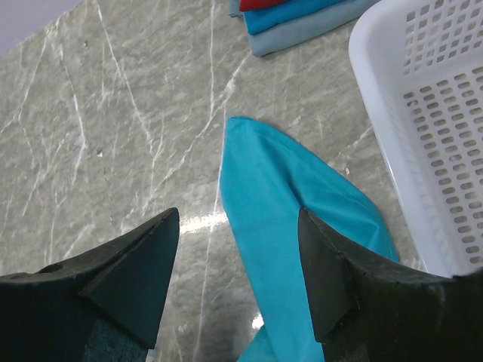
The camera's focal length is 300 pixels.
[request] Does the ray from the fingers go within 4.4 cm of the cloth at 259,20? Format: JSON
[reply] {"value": true}
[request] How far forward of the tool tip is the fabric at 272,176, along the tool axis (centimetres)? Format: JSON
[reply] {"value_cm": 13.9}
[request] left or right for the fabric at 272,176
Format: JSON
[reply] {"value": "right"}
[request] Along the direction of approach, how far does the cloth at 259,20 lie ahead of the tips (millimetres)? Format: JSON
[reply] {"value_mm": 274}
